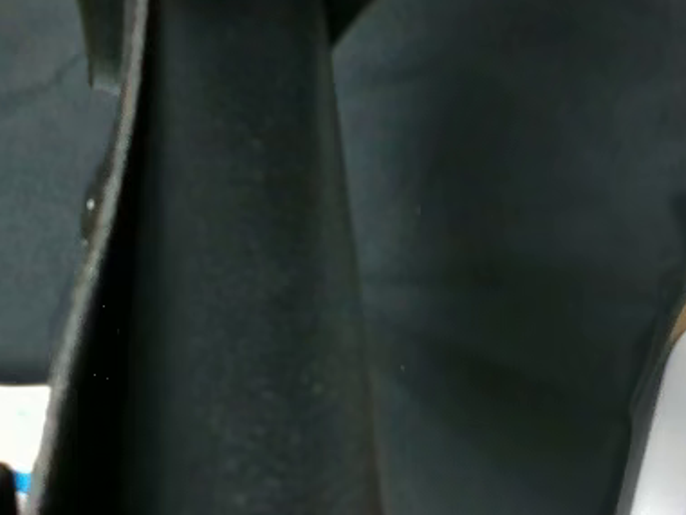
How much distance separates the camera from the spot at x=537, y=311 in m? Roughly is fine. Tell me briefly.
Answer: Maybe 0.41 m.
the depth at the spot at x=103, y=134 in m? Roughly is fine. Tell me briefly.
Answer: Its depth is about 0.41 m.
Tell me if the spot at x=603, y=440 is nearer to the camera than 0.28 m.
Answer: No
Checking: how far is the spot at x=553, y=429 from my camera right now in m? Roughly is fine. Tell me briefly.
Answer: 0.40 m, roughly.
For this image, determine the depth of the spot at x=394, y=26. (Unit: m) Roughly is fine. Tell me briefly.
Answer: Around 0.45 m.
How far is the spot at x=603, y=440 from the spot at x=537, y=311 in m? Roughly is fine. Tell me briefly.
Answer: About 0.05 m.
